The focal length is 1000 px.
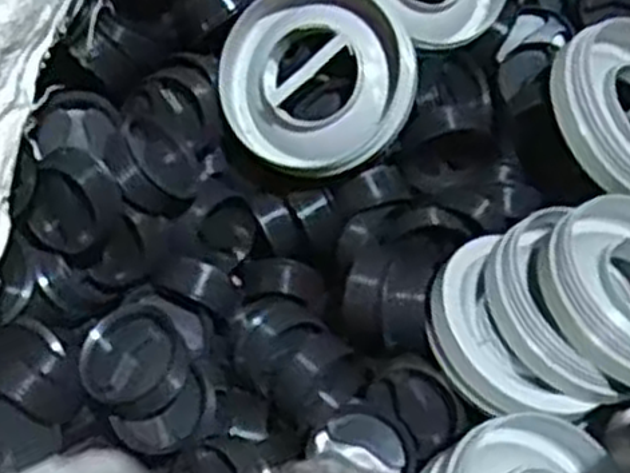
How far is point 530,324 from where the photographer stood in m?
0.644

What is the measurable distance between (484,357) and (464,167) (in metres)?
0.168

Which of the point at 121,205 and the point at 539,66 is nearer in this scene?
the point at 121,205

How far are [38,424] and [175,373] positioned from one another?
0.095 meters

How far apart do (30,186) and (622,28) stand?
0.434m

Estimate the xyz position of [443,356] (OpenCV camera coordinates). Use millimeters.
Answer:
(83, 78, 651)

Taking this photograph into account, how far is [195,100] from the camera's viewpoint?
713 millimetres

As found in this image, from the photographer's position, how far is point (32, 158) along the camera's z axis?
2.079 feet

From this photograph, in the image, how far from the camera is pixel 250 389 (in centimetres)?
68.4

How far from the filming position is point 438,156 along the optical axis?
0.769 meters

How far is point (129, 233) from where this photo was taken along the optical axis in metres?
0.690

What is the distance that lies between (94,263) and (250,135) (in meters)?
0.144

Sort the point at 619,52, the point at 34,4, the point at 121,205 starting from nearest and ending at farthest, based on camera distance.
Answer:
the point at 34,4
the point at 121,205
the point at 619,52

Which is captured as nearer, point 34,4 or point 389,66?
point 34,4

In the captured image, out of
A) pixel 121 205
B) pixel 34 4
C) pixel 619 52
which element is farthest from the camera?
pixel 619 52

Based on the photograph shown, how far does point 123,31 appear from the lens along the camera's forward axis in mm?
705

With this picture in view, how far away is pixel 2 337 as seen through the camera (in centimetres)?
65.6

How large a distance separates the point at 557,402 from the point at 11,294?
36.9 cm

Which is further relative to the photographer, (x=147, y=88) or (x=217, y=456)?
(x=147, y=88)

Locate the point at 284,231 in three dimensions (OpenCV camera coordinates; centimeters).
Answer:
(-2.3, -0.3, 74.6)

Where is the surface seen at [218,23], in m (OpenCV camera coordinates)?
(-0.070, -0.153, 0.724)

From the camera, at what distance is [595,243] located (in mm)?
679

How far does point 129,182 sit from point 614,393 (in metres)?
0.342
